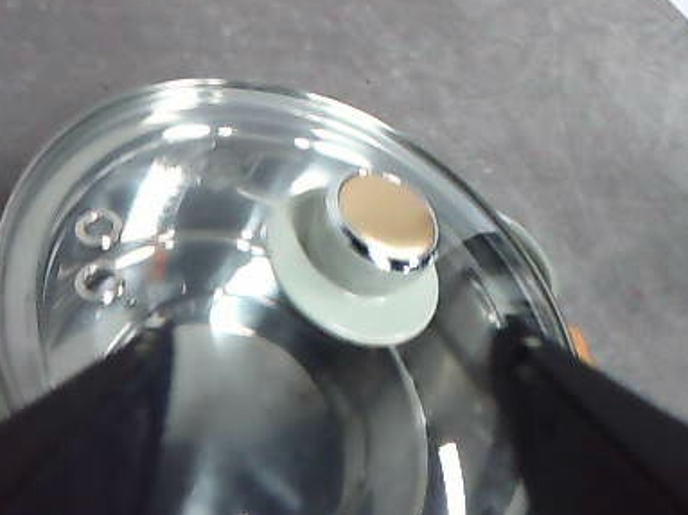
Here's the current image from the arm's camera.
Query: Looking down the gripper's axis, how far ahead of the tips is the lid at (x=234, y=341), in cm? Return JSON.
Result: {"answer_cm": 22.8}
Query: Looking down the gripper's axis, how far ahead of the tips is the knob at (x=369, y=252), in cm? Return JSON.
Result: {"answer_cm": 13.0}
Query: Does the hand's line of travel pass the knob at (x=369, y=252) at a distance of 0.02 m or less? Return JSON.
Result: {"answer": false}
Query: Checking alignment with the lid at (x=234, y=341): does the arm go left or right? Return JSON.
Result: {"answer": "left"}
